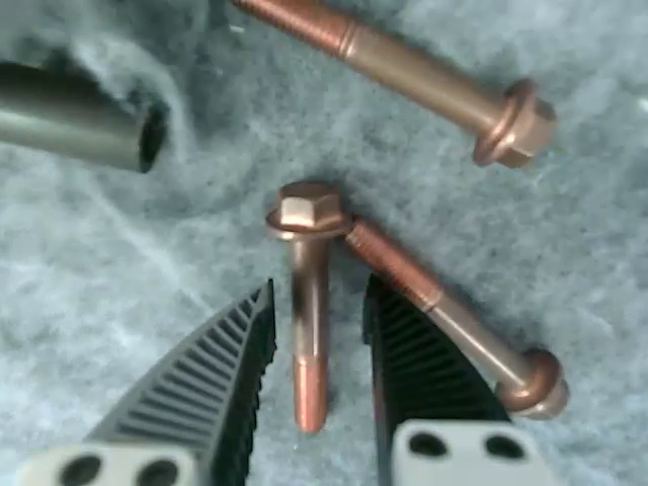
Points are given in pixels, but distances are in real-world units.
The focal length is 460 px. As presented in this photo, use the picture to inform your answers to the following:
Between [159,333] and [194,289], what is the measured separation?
1.9 centimetres

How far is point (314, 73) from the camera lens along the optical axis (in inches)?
4.23

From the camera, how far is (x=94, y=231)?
0.125 m

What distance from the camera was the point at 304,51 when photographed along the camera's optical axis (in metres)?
0.106

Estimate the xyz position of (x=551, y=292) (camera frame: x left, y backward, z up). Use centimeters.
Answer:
(-6.1, -12.2, -1.2)

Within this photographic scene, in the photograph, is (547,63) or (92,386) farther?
(92,386)

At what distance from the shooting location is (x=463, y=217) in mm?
115

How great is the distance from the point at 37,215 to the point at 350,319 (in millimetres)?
90

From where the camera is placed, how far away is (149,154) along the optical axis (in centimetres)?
11.4

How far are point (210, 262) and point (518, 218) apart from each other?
0.269ft

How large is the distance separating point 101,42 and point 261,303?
7.1 centimetres

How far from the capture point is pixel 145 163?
0.370 feet

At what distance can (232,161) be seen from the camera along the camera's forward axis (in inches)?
4.58

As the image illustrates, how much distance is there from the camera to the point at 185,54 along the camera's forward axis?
107 mm

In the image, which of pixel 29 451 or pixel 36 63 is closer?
pixel 36 63

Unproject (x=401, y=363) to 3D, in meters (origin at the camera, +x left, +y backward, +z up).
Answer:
(-0.016, -0.096, -0.025)
